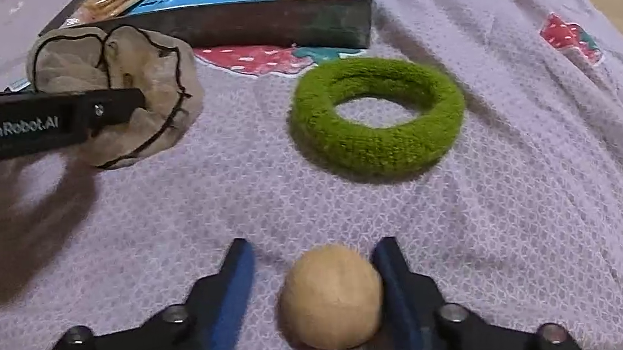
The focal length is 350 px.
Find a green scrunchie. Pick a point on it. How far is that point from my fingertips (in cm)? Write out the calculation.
Where the fingertips would meet: at (319, 253), depth ≈ 12.9 cm
Green scrunchie: at (376, 147), depth ≈ 13.2 cm
Ahead = object depth - fingertip depth = 13.2 - 12.9 = 0.3 cm
Right of the fingertips ≈ 2.2 cm
Down from the fingertips ≈ -4.0 cm
Distance = √(ahead² + right² + down²) = √(0.3² + 2.2² + (-4.0)²) = 4.6 cm
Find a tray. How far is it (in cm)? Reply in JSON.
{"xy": [263, 26], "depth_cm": 21.9}
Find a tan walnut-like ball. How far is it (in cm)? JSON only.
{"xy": [331, 294], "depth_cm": 9.5}
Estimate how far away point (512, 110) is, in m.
0.161
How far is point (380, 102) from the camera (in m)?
0.172
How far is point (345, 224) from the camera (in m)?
0.128
